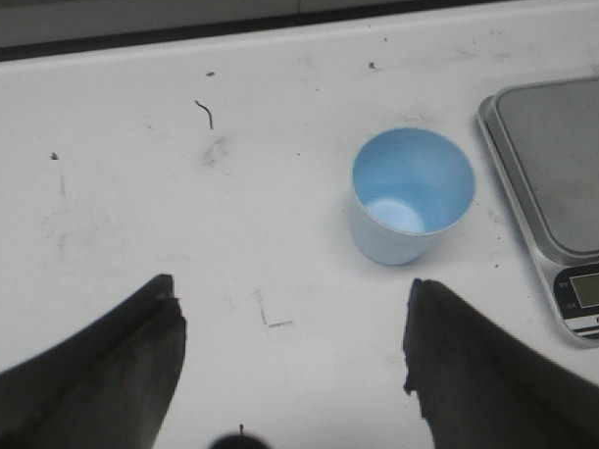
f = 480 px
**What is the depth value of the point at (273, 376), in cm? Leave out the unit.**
32.0

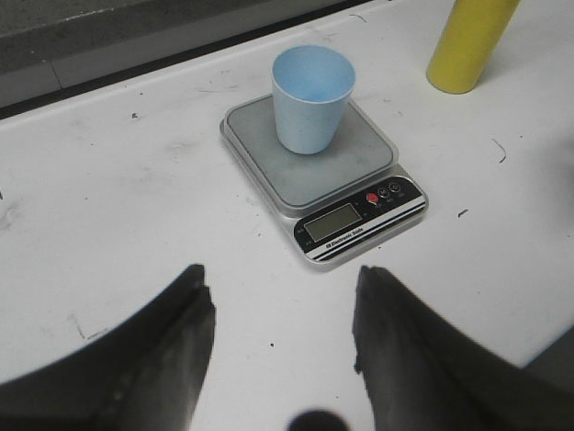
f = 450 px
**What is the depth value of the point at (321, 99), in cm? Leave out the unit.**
44.3

